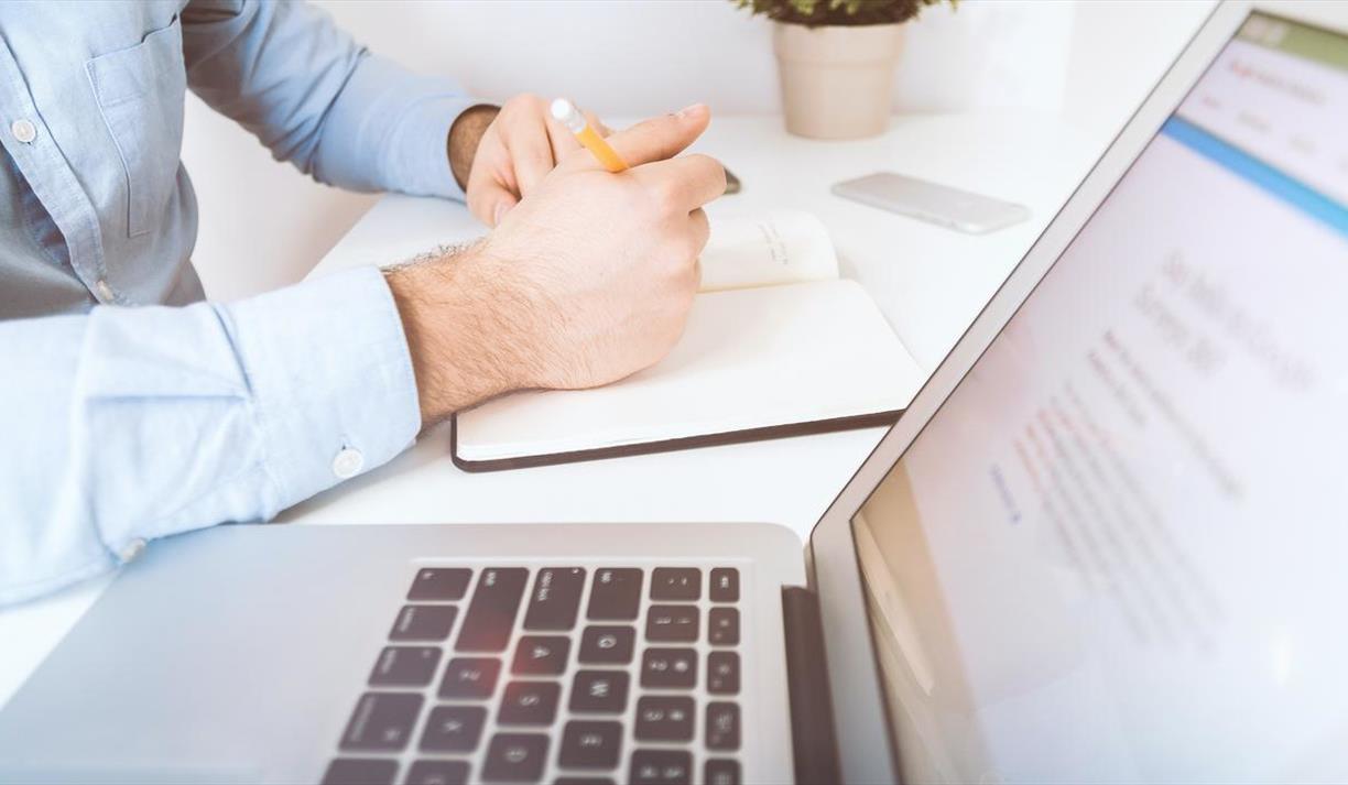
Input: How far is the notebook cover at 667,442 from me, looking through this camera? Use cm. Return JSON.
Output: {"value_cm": 52.0}
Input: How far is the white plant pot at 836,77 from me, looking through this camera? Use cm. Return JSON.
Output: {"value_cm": 92.5}
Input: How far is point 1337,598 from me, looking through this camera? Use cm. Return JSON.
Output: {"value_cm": 28.2}
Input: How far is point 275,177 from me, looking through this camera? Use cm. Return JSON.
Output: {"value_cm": 118.7}
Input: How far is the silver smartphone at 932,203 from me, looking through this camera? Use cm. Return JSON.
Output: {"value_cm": 78.2}
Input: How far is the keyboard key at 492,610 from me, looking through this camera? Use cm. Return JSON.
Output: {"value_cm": 41.0}
